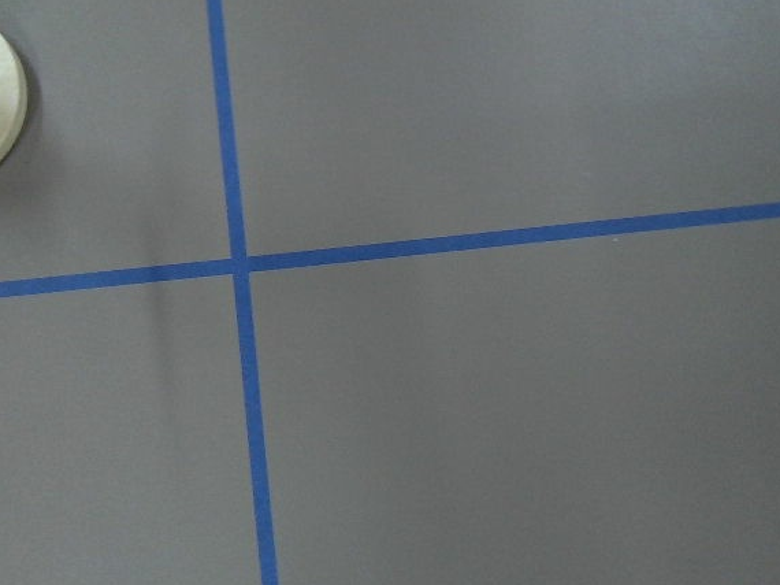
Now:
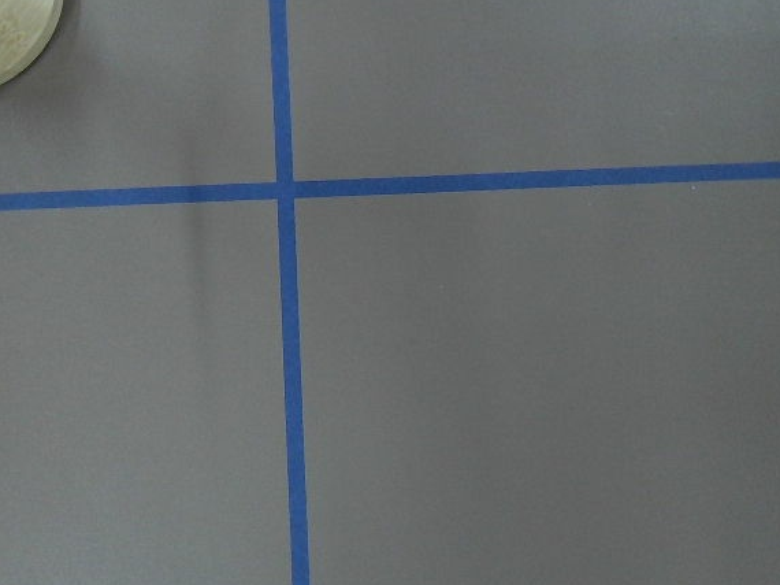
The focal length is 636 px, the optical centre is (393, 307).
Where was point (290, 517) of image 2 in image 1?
[260, 573]
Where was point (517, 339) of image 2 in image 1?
[463, 389]
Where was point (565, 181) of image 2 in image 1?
[496, 241]
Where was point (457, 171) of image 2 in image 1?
[397, 238]
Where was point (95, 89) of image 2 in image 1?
[59, 184]
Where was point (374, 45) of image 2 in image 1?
[314, 129]
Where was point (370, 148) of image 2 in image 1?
[316, 222]
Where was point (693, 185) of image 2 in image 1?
[612, 237]
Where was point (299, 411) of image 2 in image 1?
[263, 471]
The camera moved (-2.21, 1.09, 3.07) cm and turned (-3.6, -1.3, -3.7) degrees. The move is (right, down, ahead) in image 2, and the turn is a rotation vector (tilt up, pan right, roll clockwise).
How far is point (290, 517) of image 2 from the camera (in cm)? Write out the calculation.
Same point in image 1: (260, 573)
Lens distortion: small
Corrected for the turn = (260, 573) rotated by (3.6, 1.3, 3.7) degrees = (263, 518)
Parallax in x = 263 - 290 = -27 px
Pixels from centre = 263 - 393 = -130 px
Depth = (focal length * move right - pixels from centre * move ahead) / parallax = (636 * (-2.21) - (-130) * 3.07) / (-27) = (-1405.56 - (-399.1)) / (-27) = -1006.46 / (-27) = 37.3 cm
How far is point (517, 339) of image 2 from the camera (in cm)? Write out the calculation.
Same point in image 1: (463, 389)
Lens distortion: small
Corrected for the turn = (463, 389) rotated by (3.6, 1.3, 3.7) degrees = (473, 354)
Parallax in x = 473 - 517 = -44 px
Pixels from centre = 473 - 393 = 80 px
Depth = (focal length * move right - pixels from centre * move ahead) / parallax = (636 * (-2.21) - 80 * 3.07) / (-44) = (-1405.56 - 245.6) / (-44) = -1651.16 / (-44) = 37.5 cm
